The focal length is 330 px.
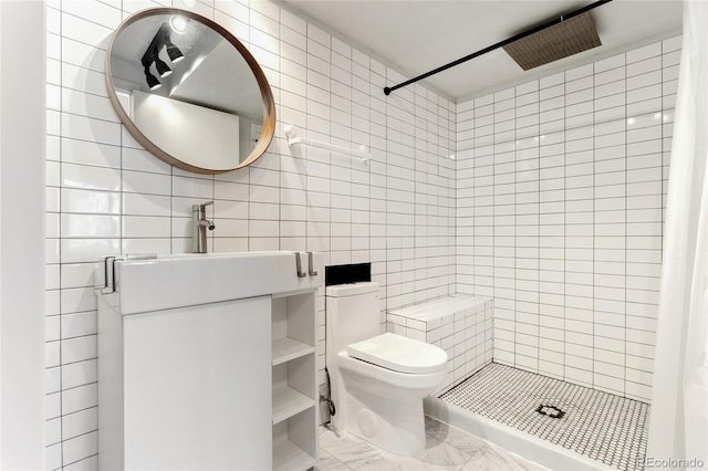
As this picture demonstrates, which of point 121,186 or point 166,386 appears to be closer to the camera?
point 166,386

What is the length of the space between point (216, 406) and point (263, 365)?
0.65 feet

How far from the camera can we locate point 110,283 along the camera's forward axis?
1.02 meters

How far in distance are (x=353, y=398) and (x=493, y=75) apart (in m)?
2.49

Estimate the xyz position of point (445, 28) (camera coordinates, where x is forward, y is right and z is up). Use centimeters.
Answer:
(199, 55, 125)

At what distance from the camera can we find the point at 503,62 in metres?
2.35

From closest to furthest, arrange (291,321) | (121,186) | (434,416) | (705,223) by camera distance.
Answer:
(705,223) → (121,186) → (291,321) → (434,416)

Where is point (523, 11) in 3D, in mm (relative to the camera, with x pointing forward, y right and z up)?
(1832, 942, 1242)

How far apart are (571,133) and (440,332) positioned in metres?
1.70

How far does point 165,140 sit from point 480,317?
237 centimetres

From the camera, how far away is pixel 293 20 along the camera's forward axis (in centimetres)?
179

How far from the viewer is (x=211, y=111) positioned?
4.93 feet

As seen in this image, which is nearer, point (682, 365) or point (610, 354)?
point (682, 365)

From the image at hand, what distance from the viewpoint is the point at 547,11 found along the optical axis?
5.99 ft

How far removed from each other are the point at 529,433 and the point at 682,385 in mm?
1116

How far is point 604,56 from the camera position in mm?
2215

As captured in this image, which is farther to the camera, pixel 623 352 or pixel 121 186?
pixel 623 352

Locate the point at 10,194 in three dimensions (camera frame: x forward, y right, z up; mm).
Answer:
(237, -246, 30)

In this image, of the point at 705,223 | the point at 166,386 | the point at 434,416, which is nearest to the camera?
the point at 705,223

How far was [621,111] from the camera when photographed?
7.07 ft

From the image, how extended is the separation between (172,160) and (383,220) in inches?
52.3

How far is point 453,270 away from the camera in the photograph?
114 inches

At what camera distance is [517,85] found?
8.53ft
